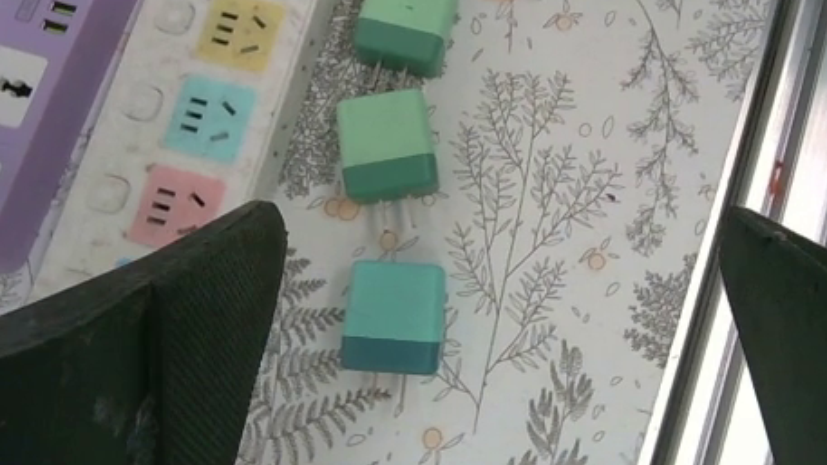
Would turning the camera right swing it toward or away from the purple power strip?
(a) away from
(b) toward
(a) away from
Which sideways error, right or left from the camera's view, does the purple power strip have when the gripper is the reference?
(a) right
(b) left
(b) left
